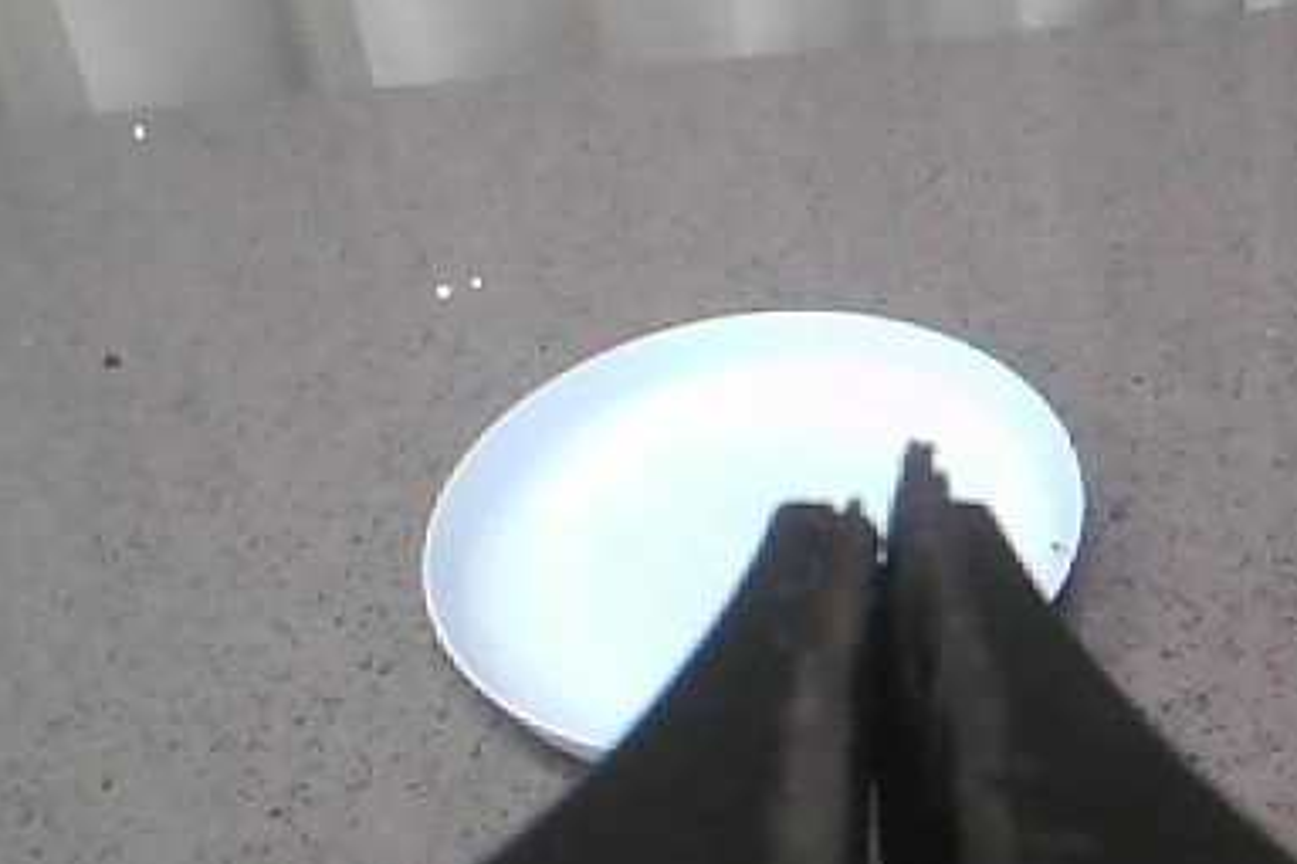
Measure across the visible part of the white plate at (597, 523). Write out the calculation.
True size ~ 18.2 cm
Edge pixels: (432, 609), (1040, 400)
Size in the image = sqrt((1040 - 432)**2 + (609 - 400)**2) = 643 px
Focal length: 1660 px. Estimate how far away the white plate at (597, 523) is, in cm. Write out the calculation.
Distance = focal length * true size / size in the image = 1660 * 18.2 / 643 = 47.0 cm
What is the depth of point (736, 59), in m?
0.760
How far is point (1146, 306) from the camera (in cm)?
56.9
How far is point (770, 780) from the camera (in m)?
0.080
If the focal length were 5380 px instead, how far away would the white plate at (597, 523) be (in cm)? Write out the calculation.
Distance = focal length * true size / size in the image = 5380 * 18.2 / 643 = 152.3 cm
